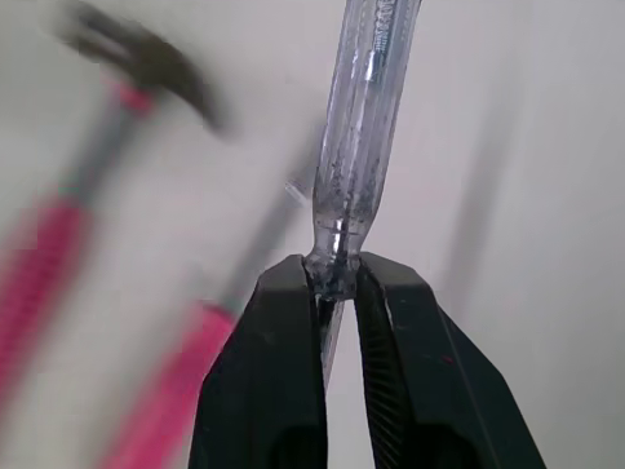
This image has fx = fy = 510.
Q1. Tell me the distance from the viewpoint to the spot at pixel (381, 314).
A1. 3.0in

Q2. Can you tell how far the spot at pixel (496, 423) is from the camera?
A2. 2.4in

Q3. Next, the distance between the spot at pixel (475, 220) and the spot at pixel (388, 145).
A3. 5.7in

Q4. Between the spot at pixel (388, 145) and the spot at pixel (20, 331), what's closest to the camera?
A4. the spot at pixel (388, 145)

